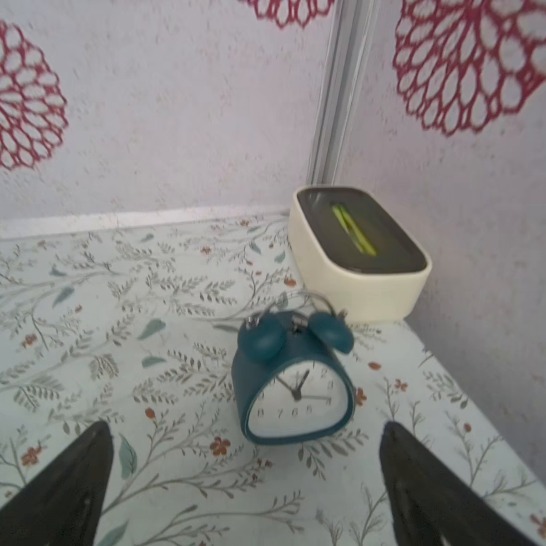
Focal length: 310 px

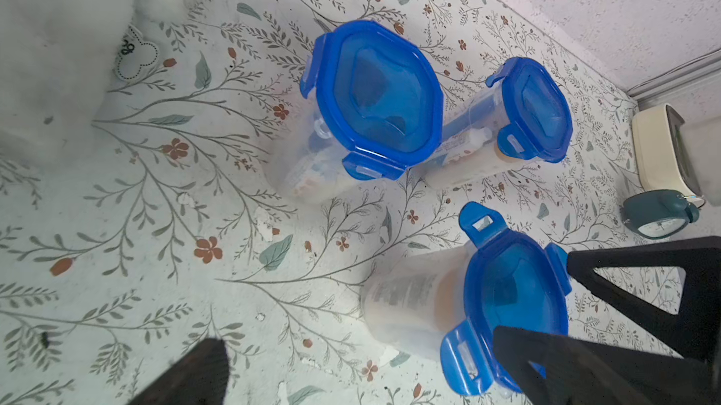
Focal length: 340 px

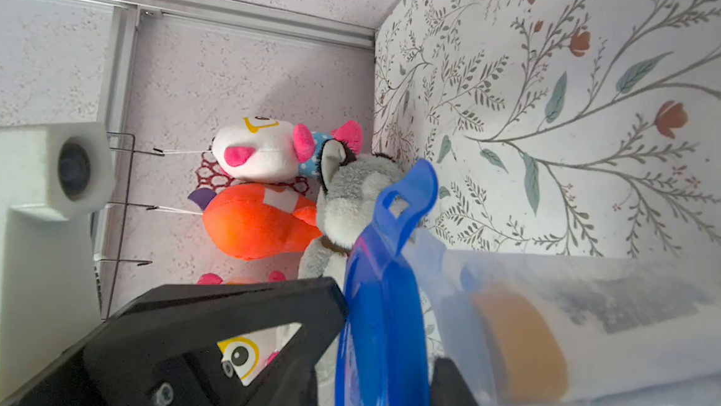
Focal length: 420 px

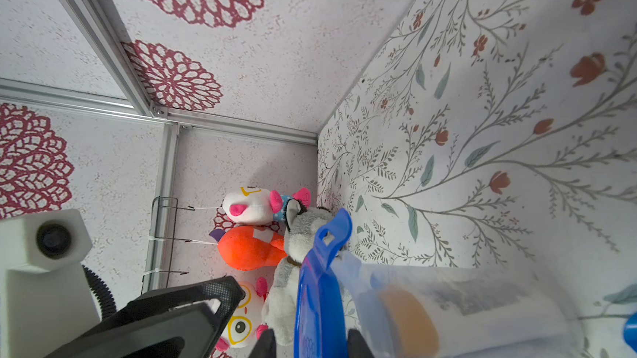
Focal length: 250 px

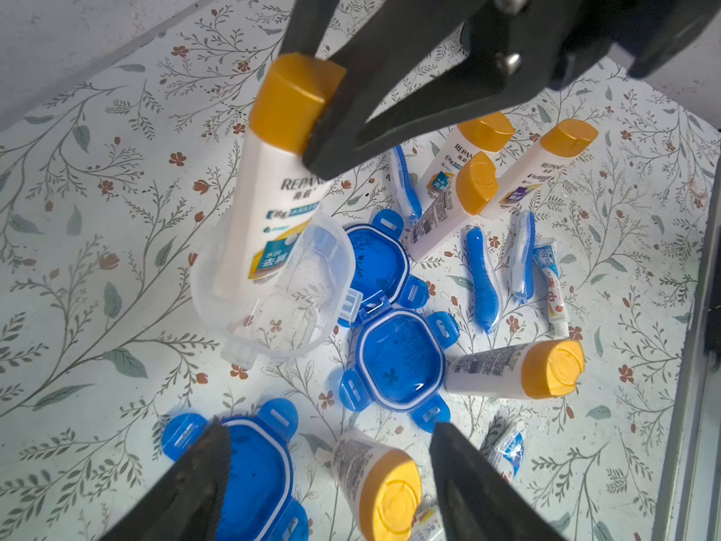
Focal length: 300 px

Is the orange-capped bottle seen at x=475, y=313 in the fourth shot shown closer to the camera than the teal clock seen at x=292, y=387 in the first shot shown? Yes.
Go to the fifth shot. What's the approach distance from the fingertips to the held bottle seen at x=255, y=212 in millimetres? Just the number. 50
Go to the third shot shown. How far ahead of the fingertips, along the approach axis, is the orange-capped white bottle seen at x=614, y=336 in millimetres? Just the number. 25
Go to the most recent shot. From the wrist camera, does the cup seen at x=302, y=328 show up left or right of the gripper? left
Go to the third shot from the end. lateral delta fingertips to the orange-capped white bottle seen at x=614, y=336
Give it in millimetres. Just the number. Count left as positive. -71
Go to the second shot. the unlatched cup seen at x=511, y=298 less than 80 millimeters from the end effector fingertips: No.
